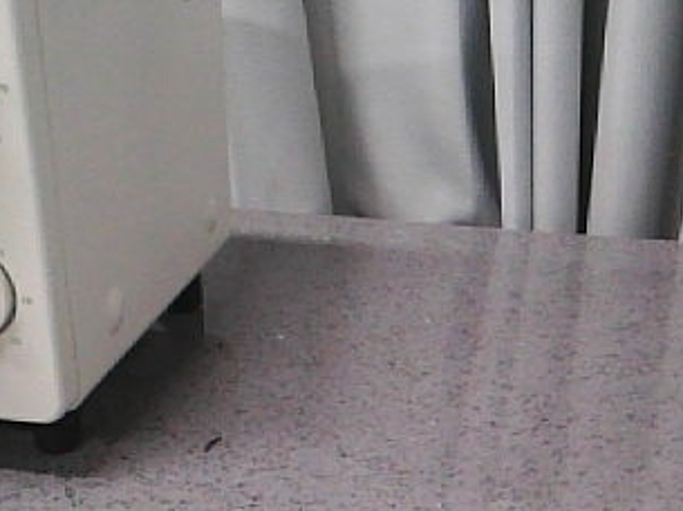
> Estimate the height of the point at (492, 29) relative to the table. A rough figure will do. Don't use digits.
five inches
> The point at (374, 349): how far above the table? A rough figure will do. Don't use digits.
zero inches
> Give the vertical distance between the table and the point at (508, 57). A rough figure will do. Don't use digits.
four inches
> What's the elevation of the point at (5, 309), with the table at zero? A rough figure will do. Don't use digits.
three inches
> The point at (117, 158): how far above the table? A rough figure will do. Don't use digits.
four inches
